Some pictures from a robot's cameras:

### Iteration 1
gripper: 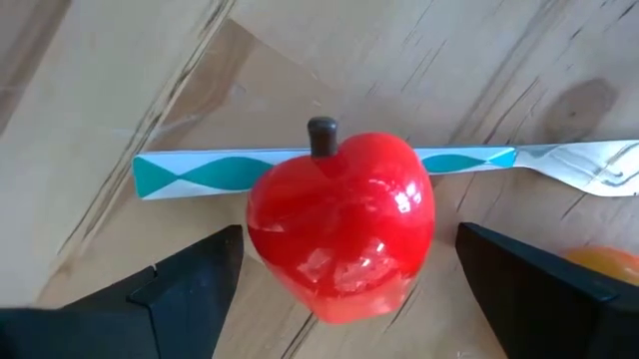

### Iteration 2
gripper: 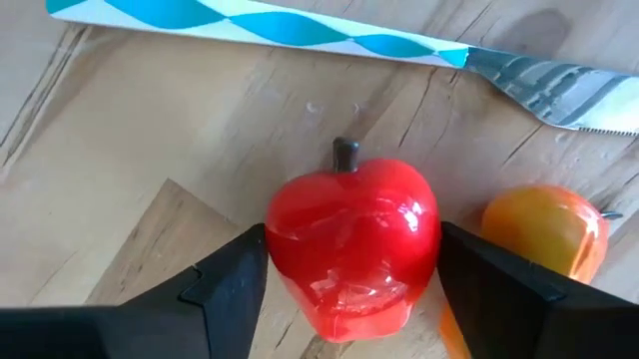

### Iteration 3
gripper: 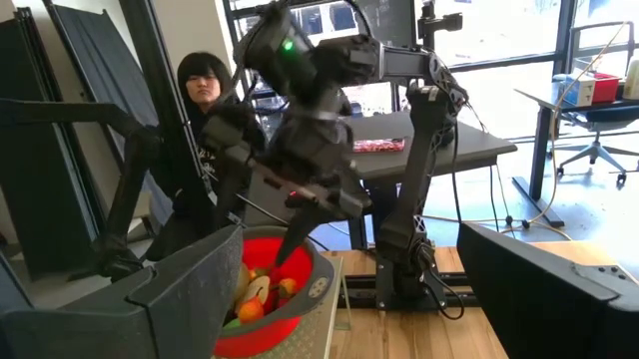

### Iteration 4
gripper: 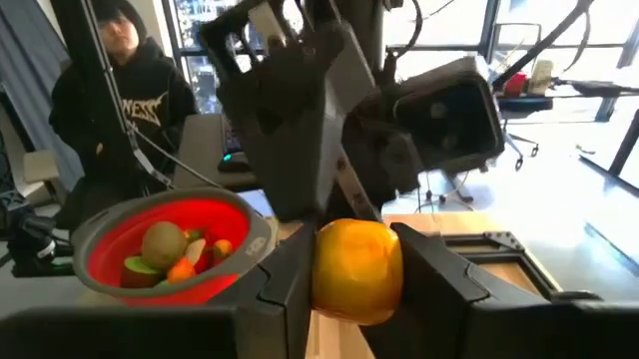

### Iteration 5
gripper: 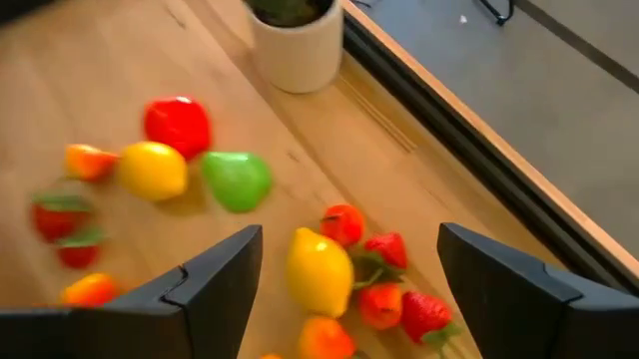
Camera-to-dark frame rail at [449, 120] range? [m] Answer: 0.268
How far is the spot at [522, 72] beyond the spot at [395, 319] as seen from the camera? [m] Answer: 1.153
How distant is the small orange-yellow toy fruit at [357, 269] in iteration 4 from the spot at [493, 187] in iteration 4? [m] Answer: 2.877
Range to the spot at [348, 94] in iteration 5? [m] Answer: 0.295
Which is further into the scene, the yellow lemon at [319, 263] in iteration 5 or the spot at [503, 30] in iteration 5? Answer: spot at [503, 30] in iteration 5
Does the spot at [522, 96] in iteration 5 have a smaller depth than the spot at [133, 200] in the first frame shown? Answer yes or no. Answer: no
